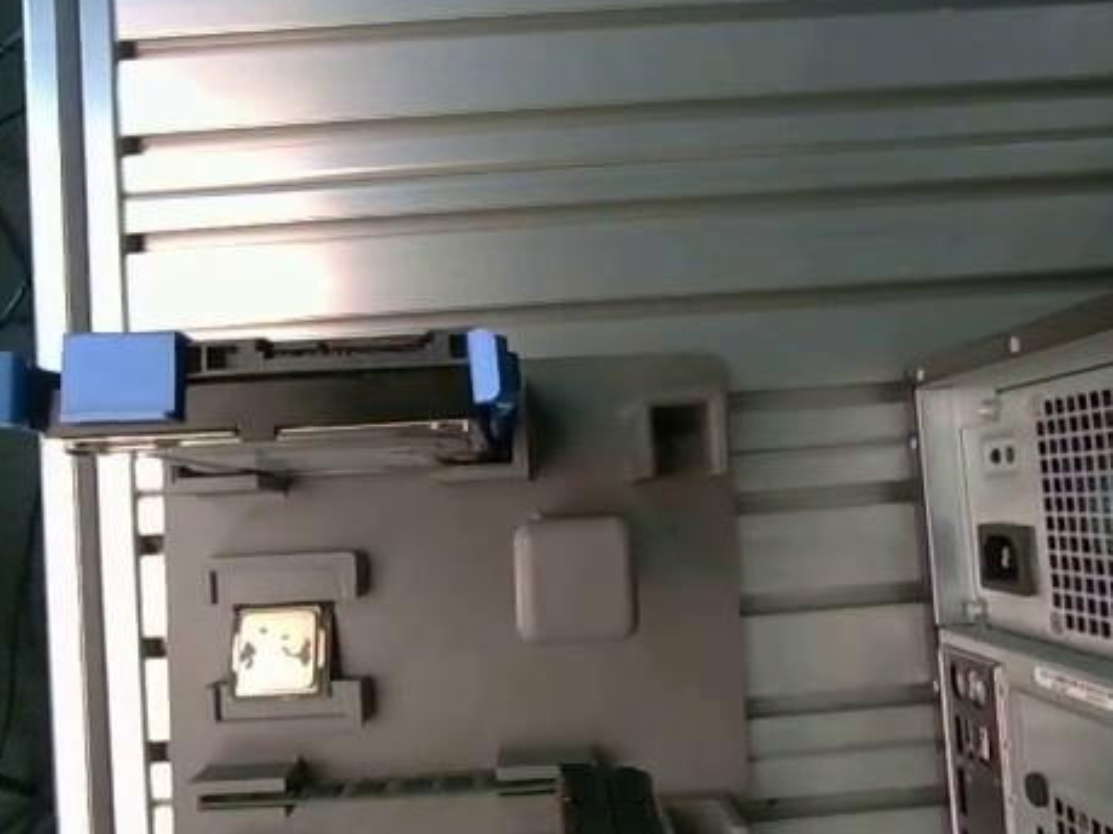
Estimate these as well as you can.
is the processor chip at column 280, row 641 thinner than 60 millimetres across Answer: yes
How far does the processor chip at column 280, row 641 lie from the point of view of this shot? Reply in plain English. Answer: The processor chip at column 280, row 641 appears at a camera distance of 355 millimetres.
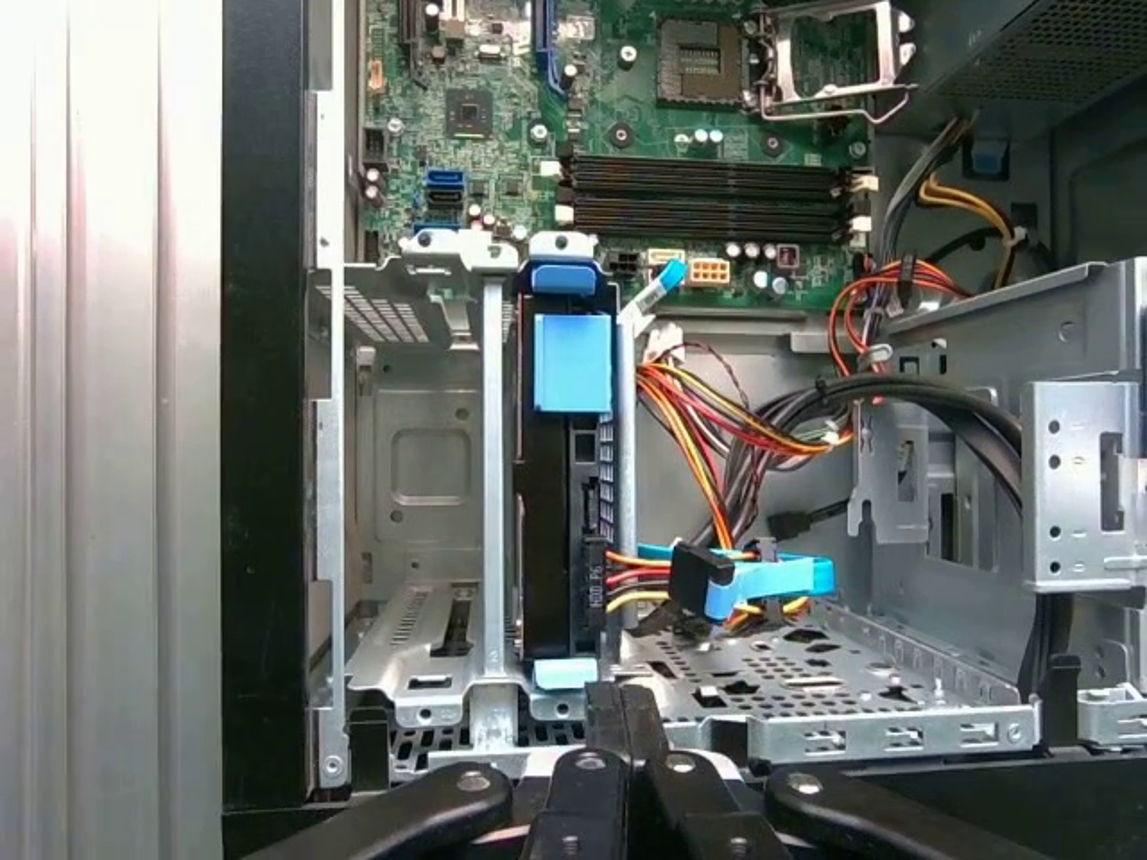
How far does the small square chip at column 468, row 106 lie from the point of view of this shot? Reply in plain English. Answer: The small square chip at column 468, row 106 appears at a camera distance of 326 millimetres.
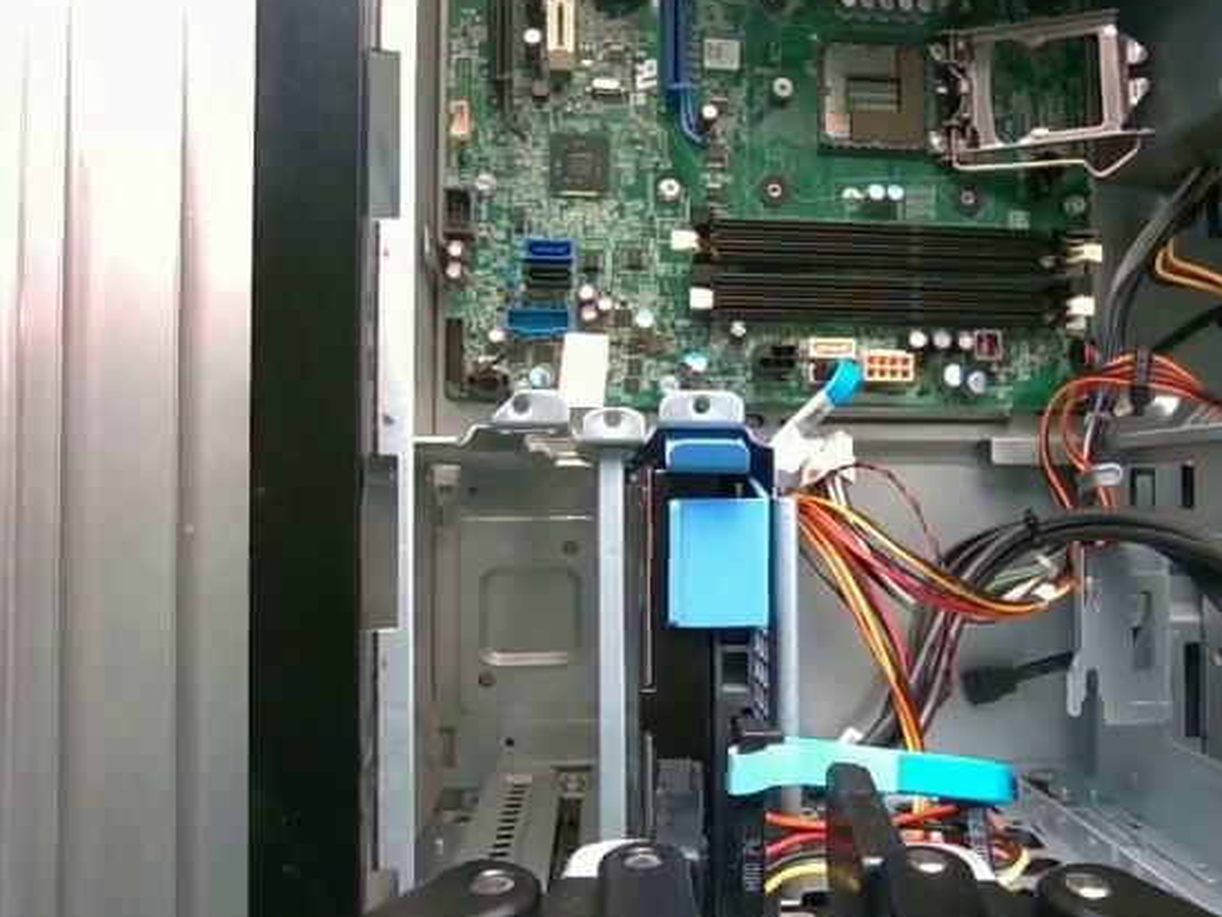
How far does the small square chip at column 579, row 172 lie from the point of view of this shot? Reply in plain English. Answer: The small square chip at column 579, row 172 appears at a camera distance of 318 millimetres.
